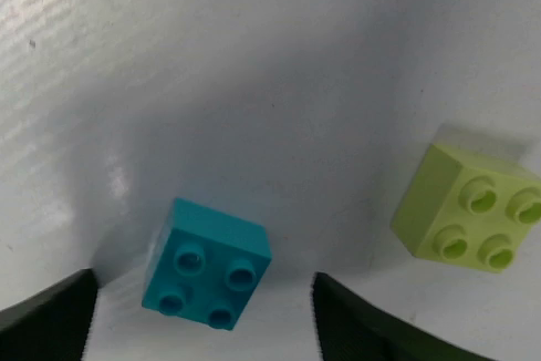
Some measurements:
is it lined up with the lime brick at (475, 220) within 0.04 meters or not
Reply YES or NO. -> NO
Work out how far left or right the cyan brick at (206, 280) is from the claw. -> 0.002 meters to the right
I'd like the distance from the camera to the lime brick at (475, 220). -> 0.125 meters
